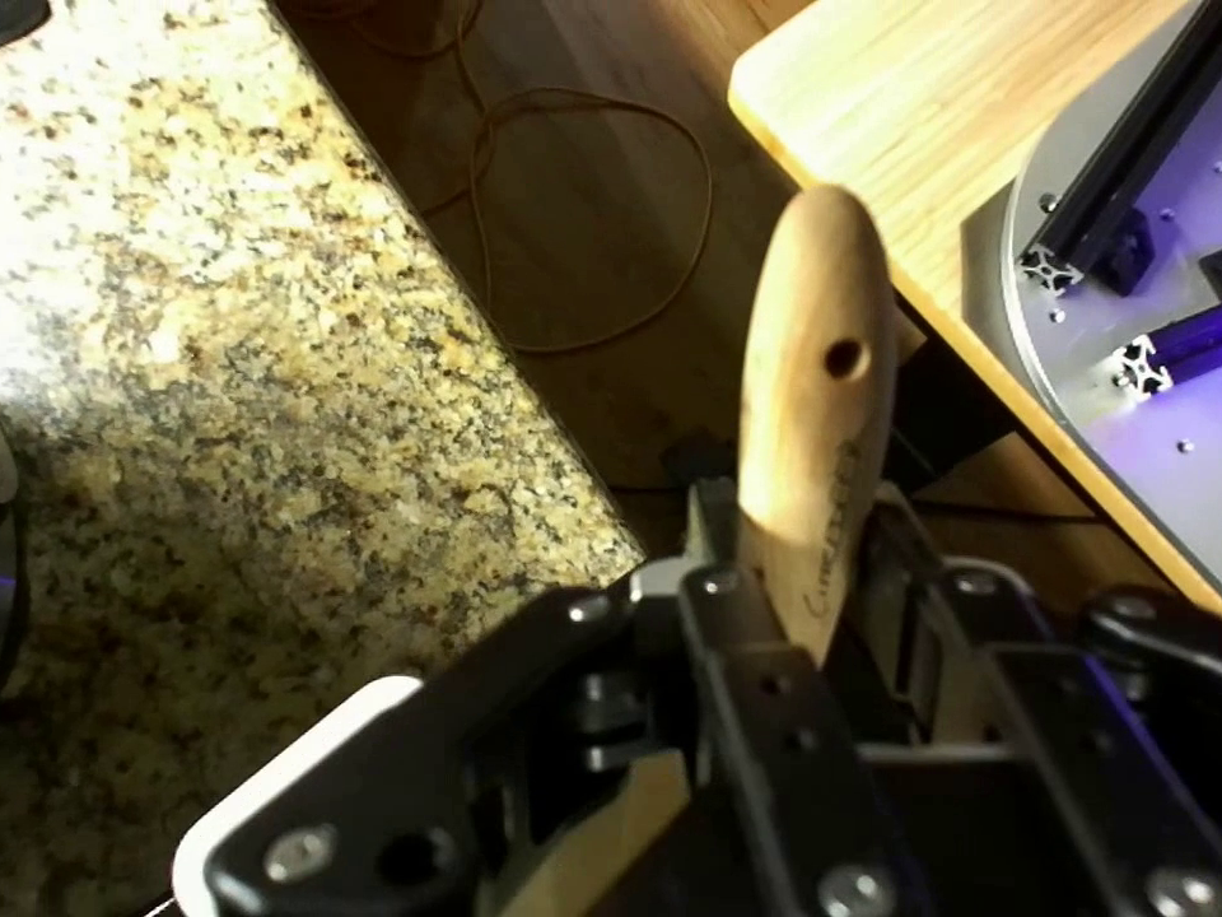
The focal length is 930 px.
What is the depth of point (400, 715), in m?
0.100
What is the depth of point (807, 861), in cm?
7.2
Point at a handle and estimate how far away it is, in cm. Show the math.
Position in the image: (822, 335)
Opposite edges: (741, 414), (888, 430)
Apparent span = sqrt((888 - 741)^2 + (430 - 414)^2) = 148 px
Physical span: about 2.3 cm
Distance from the camera = focal length * physical span / apparent span = 930 * 2.3 / 148 = 14.5 cm
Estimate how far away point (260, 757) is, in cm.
39.5
